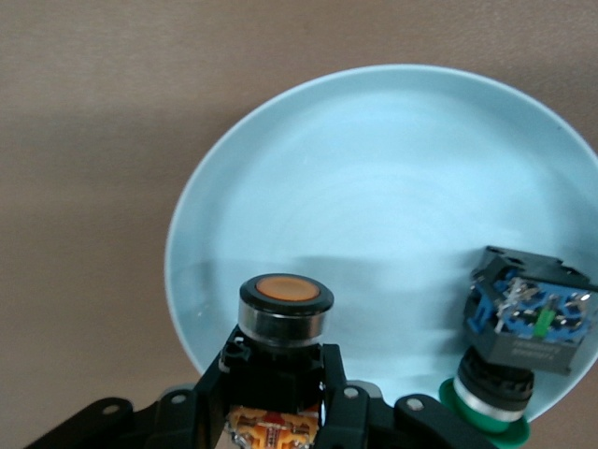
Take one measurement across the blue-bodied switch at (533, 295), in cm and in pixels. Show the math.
Actual size ≈ 4.5 cm
Endpoints: (520, 368), (541, 255)
Size in pixels = √((541 − 520)² + (368 − 255)²) = 115 px
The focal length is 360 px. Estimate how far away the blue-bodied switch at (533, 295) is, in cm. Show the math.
Depth = focal length × actual size / size in pixels = 360 × 4.5 / 115 = 14.1 cm
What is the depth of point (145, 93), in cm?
14.1
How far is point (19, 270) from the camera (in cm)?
17.8
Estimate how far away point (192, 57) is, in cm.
13.5
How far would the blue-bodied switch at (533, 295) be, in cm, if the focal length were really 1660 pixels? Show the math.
Depth = focal length × actual size / size in pixels = 1660 × 4.5 / 115 = 65.0 cm
